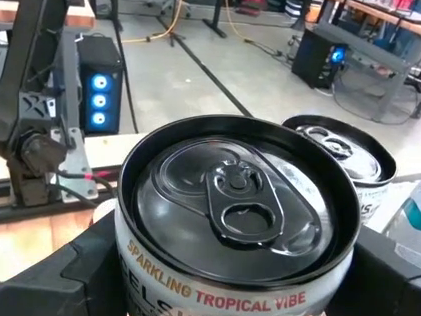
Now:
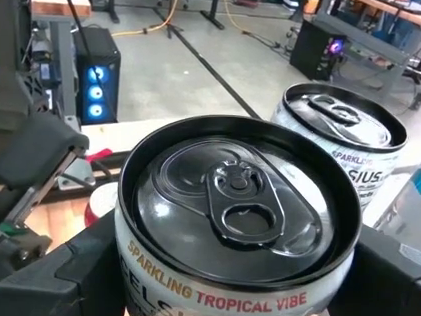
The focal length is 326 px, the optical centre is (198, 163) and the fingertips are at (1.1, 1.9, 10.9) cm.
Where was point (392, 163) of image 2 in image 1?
[381, 196]
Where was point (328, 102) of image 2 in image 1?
[322, 134]
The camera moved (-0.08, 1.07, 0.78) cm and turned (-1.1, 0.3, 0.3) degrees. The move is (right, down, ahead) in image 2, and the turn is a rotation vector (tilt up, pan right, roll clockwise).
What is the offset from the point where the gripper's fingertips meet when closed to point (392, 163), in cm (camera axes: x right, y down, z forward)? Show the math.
Match in image 1: (381, 196)
Lens distortion: small
Without the rotation = (381, 196) rotated by (1.1, -0.3, -0.3) degrees = (379, 189)
Parallax in y = 189 - 163 = 26 px
Pixels from centre = 189 - 163 = 26 px
Depth = (focal length * move down - pixels from centre * move ahead) / parallax = (326 * 1.07 - 26 * 0.78) / 26 = (348.82 - 20.28) / 26 = 328.54 / 26 = 12.6 cm
Right of the camera = (x - centre x) * depth / focal length = (392 - 198) * 12.6 / 326 = 7.5 cm
Down from the camera = (y - centre y) * depth / focal length = (163 - 163) * 12.6 / 326 = 0.0 cm
From the fingertips = (right, down, depth) - fingertips = (7.5, 0.0, 12.6) - (1.1, 1.9, 10.9) = (6.4, -1.9, 1.7) cm
Is that point where the fingertips would close? no
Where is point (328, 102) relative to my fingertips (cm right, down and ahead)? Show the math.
Match in image 1: (322, 134)
Lens distortion: small
Without the rotation = (322, 134) rotated by (1.1, -0.3, -0.3) degrees = (320, 127)
Parallax in y = 127 - 102 = 25 px
Pixels from centre = 127 - 163 = -36 px
Depth = (focal length * move down - pixels from centre * move ahead) / parallax = (326 * 1.07 - (-36) * 0.78) / 25 = (348.82 - (-28.08)) / 25 = 376.9 / 25 = 15.1 cm
Right of the camera = (x - centre x) * depth / focal length = (328 - 198) * 15.1 / 326 = 6.0 cm
Down from the camera = (y - centre y) * depth / focal length = (102 - 163) * 15.1 / 326 = -2.8 cm
From the fingertips = (right, down, depth) - fingertips = (6.0, -2.8, 15.1) - (1.1, 1.9, 10.9) = (4.9, -4.7, 4.2) cm
Is that point where the fingertips would close? no
